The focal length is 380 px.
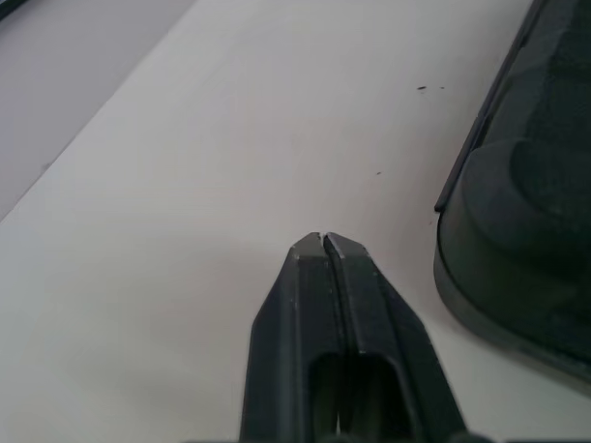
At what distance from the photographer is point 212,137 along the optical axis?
0.19 meters

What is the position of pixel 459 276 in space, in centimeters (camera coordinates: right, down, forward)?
(5.2, 1.7, 12.2)

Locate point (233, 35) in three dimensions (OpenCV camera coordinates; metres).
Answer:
(-0.039, -0.116, 0.237)

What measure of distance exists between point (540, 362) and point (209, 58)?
221 mm

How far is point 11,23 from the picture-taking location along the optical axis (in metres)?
0.29

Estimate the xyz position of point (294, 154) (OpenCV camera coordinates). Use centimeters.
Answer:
(-0.1, -3.0, 17.4)

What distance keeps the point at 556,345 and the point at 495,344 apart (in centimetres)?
1.8

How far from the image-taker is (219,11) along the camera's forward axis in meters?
0.26

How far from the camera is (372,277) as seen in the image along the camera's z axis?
0.236ft

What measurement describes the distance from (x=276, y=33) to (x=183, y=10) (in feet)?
0.27

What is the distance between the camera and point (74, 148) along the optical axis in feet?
0.69

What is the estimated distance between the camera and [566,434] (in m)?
0.11

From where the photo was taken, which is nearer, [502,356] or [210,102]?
[502,356]

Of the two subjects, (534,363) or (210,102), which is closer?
(534,363)

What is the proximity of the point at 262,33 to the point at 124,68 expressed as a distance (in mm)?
91

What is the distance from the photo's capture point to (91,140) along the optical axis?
21.1 centimetres

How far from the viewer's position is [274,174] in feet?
0.55

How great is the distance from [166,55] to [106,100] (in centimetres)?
4.7

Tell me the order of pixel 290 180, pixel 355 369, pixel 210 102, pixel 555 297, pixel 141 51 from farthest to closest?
1. pixel 141 51
2. pixel 210 102
3. pixel 290 180
4. pixel 555 297
5. pixel 355 369

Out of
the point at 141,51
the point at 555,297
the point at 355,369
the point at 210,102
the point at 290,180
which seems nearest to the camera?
the point at 355,369

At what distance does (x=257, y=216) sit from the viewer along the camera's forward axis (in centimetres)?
15.8

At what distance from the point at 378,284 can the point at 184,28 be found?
0.807 feet
